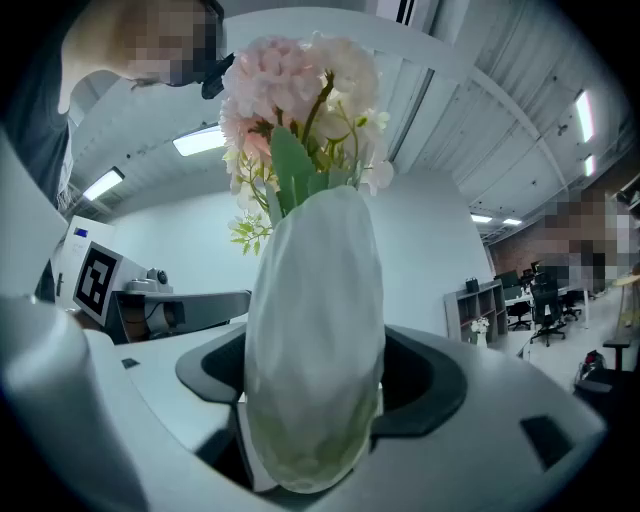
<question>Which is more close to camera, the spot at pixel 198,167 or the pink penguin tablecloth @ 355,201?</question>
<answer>Not in frame</answer>
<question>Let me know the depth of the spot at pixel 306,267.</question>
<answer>0.075 m</answer>
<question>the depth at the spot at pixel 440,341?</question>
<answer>0.061 m</answer>
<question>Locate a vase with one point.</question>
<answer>315,319</answer>
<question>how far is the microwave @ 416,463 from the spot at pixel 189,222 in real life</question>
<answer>No microwave visible</answer>
